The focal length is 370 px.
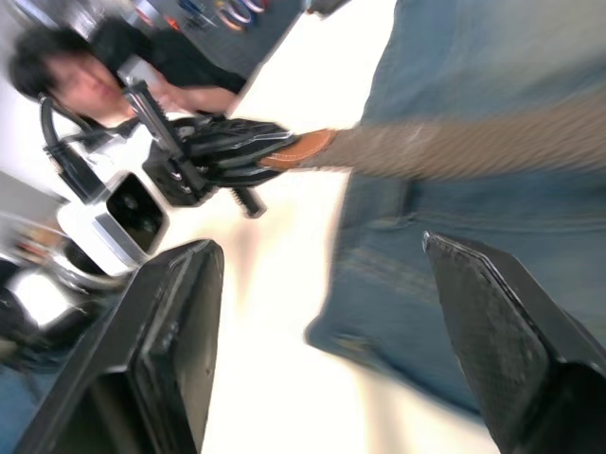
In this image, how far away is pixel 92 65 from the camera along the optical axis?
2.955 feet

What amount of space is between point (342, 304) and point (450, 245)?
13.3 centimetres

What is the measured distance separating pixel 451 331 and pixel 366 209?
148 millimetres

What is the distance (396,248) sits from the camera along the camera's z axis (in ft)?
0.665

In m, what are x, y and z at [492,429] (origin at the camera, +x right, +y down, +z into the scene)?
(0.038, 0.042, 0.073)

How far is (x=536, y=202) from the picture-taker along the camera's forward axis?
0.504 feet

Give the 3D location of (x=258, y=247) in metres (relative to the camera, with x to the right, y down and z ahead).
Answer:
(-0.038, 0.024, 0.314)

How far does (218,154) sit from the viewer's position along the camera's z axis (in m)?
0.225

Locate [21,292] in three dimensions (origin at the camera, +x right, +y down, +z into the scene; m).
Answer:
(-0.196, 0.052, 0.253)

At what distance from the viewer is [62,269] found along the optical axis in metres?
0.252

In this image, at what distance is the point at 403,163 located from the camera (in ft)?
0.594

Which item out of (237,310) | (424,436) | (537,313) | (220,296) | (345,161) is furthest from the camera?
(237,310)

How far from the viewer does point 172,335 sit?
0.191 ft

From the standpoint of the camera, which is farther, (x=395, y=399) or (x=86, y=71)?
(x=86, y=71)

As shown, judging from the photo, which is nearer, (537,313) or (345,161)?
(537,313)

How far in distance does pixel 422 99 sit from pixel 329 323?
0.534ft

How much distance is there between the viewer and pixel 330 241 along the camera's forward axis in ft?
0.820

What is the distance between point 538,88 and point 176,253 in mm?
194

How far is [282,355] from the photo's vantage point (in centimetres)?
22.9

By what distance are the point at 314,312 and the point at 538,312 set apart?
0.576 ft

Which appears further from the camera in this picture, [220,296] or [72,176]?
[72,176]

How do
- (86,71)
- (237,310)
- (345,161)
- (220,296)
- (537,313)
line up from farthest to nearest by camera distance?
(86,71) → (237,310) → (345,161) → (220,296) → (537,313)

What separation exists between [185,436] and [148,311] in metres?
0.023
